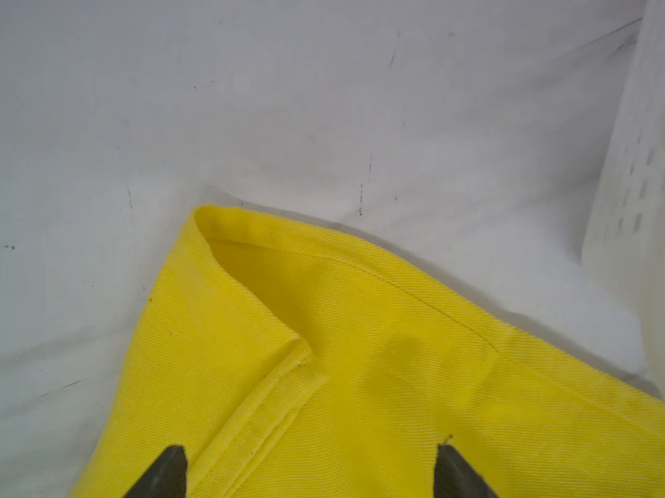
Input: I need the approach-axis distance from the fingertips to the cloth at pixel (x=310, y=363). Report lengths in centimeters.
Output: 8.0 cm.
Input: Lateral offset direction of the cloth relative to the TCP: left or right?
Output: Right.
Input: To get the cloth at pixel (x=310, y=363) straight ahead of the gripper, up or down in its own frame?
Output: Down.
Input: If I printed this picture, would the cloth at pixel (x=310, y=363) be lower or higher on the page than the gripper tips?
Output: Higher.
